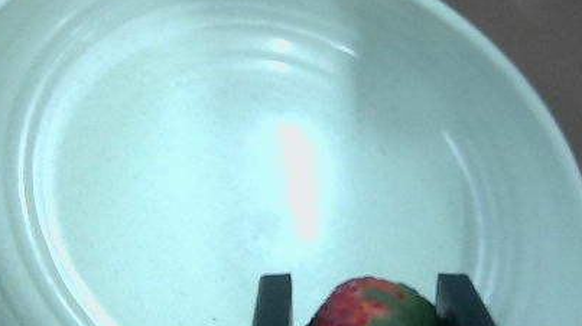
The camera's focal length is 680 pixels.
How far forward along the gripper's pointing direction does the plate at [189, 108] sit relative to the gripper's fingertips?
Something like 0.049 metres.

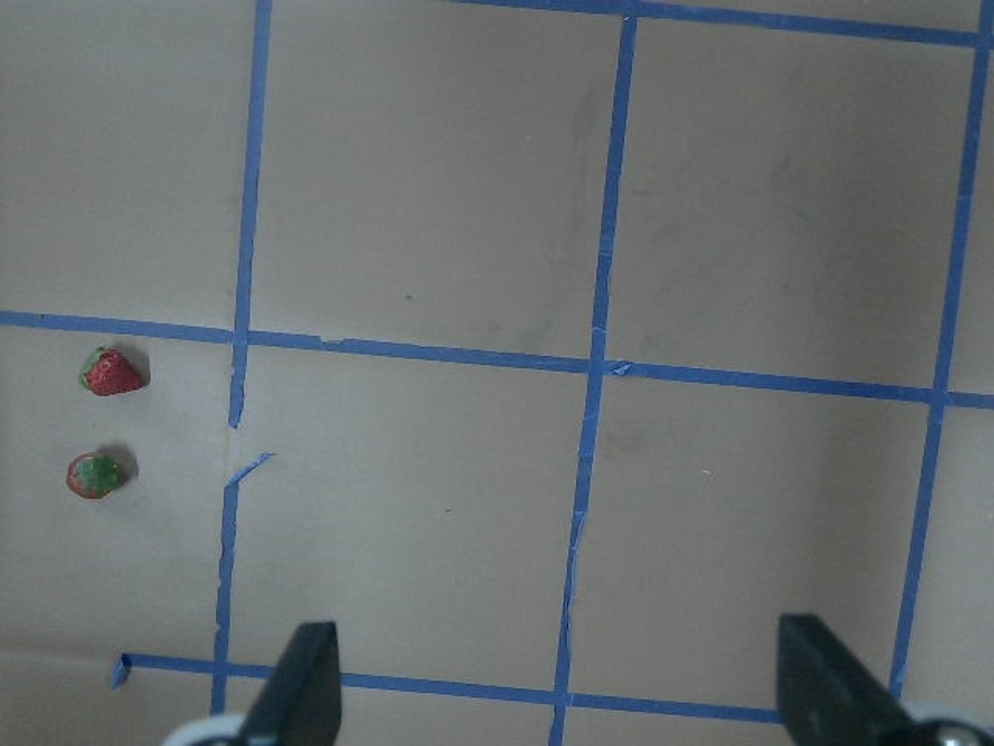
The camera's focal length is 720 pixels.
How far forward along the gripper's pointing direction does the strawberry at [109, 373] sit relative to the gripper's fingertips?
Something like 0.308 metres.

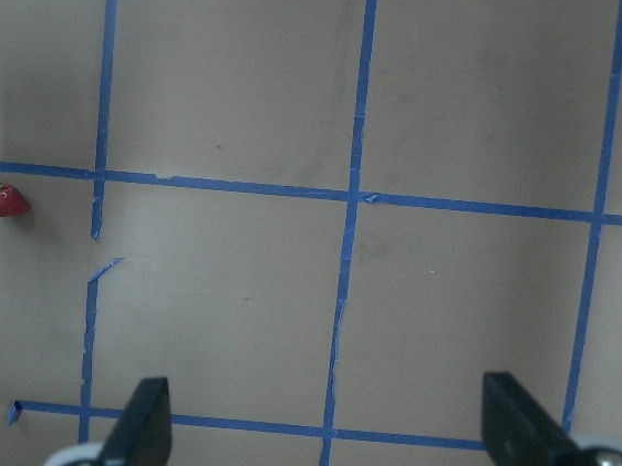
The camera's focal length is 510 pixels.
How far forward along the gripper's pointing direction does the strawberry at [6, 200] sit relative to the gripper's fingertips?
Something like 0.308 metres.

